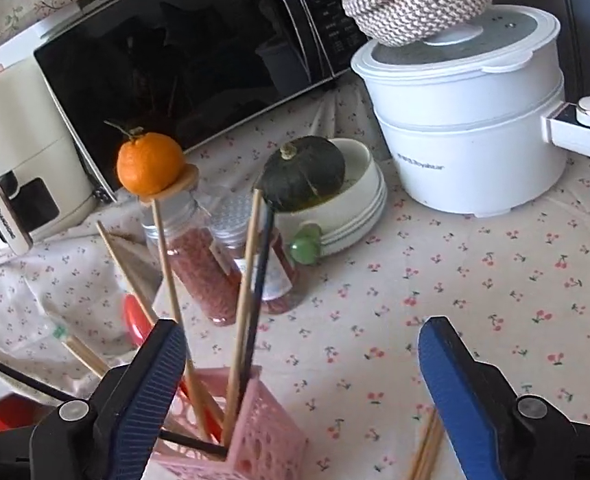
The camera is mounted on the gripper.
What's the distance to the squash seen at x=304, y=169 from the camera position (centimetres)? It's 45.5 centimetres away.
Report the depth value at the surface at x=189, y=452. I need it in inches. Around 10.7 inches.
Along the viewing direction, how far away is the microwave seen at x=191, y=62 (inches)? Estimated at 20.8 inches.
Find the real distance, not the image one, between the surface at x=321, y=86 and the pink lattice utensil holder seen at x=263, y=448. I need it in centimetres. Close to 56.5 centimetres.
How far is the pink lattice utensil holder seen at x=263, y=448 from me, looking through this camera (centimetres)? 25.7 centimetres, roughly.
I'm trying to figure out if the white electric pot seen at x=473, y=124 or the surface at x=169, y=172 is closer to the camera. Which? The white electric pot seen at x=473, y=124 is nearer the lens.
